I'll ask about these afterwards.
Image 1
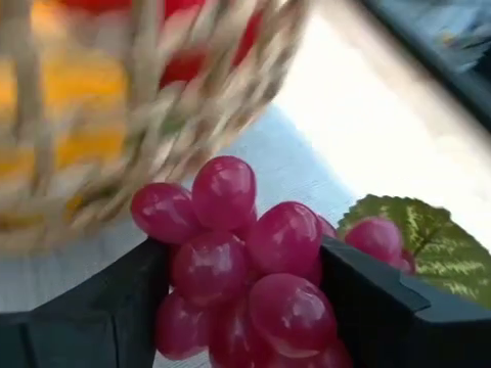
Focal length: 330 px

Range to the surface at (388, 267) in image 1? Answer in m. 0.080 meters
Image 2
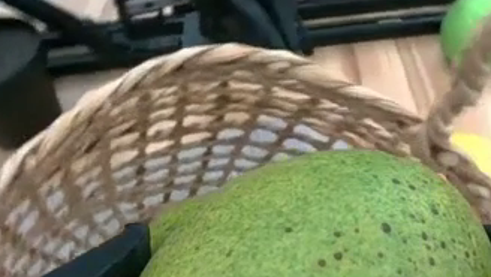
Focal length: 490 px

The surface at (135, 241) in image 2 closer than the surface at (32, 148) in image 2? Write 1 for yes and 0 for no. 1
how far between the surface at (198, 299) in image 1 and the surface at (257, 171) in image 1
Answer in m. 0.148 meters
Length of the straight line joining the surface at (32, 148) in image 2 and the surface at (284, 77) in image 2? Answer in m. 0.113 meters
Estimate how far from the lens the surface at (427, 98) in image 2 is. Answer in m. 0.498 meters
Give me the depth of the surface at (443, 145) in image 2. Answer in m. 0.196 meters
